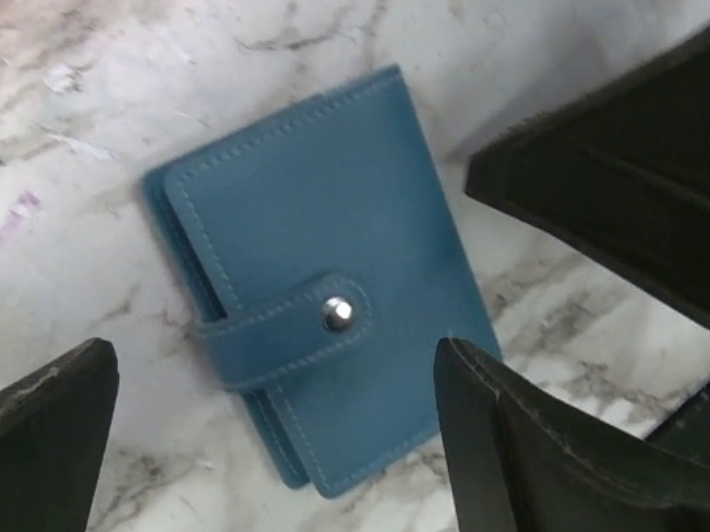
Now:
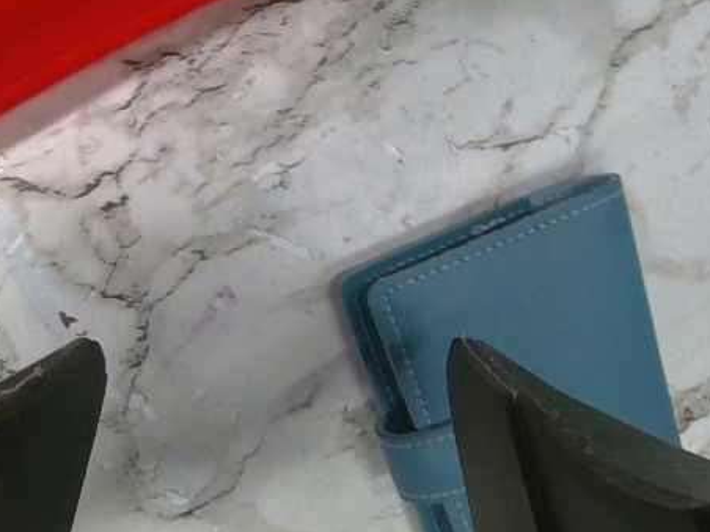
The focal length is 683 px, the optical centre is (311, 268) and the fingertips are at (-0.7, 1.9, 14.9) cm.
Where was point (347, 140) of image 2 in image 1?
[137, 42]
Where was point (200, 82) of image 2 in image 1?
out of view
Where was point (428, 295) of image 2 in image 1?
[231, 191]
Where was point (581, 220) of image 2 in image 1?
[373, 114]
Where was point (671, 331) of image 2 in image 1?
[470, 219]
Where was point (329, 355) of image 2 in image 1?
[141, 257]
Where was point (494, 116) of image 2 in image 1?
[280, 18]
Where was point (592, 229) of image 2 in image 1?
[384, 122]
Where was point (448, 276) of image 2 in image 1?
[250, 172]
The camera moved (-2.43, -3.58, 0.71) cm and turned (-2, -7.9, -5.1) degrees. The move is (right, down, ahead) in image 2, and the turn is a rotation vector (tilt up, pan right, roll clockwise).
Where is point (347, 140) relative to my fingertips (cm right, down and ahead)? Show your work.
Match in image 1: (137, 42)
Lens distortion: small
Corrected for the turn = (137, 42) rotated by (2, 7.9, 5.1) degrees = (254, 10)
Disparity in y = 10 - 140 = -130 px
Pixels from centre = 10 - 268 = -258 px
Depth = (focal length × move down - pixels from centre × move ahead) / disparity = (683 × (-3.58) - (-258) × 0.71) / (-130) = (-2445.14 - (-183.18)) / (-130) = -2261.96 / (-130) = 17.4 cm
Right of the camera = (x - centre x) × depth / focal length = (347 - 311) × 17.4 / 683 = 0.9 cm
Down from the camera = (y - centre y) × depth / focal length = (140 - 268) × 17.4 / 683 = -3.3 cm
From the fingertips = (right, down, depth) - fingertips = (0.9, -3.3, 17.4) - (-0.7, 1.9, 14.9) = (1.6, -5.2, 2.5) cm
If I closed now, would that point be between the fingertips? no
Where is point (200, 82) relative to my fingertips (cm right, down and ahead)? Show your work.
Match in image 1: out of view, so can't triangulate
Depth ≈ 16.3 cm
Right of the camera = (x - centre x) × depth / focal length = (200 - 311) × 16.3 / 683 = -2.6 cm
Down from the camera = (y - centre y) × depth / focal length = (82 - 268) × 16.3 / 683 = -4.4 cm
From the fingertips = (right, down, depth) - fingertips = (-2.6, -4.4, 16.3) - (-0.7, 1.9, 14.9) = (-1.9, -6.3, 1.4) cm
If I closed now, would that point be between the fingertips? no
